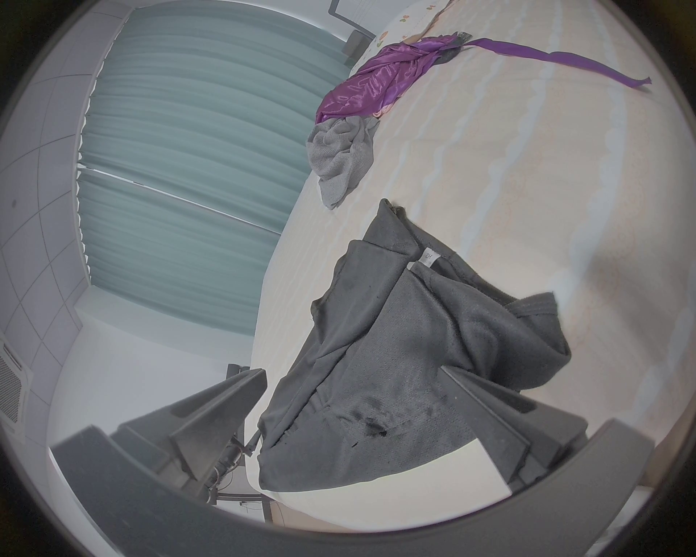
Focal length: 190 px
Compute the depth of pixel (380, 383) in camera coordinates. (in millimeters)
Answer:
~139 millimeters
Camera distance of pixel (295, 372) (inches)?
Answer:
~11.7 inches
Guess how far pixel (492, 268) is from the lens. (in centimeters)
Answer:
~10.4 centimeters
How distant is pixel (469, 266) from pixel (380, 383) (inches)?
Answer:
~4.5 inches
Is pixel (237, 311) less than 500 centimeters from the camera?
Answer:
yes
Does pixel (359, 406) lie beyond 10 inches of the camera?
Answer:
no
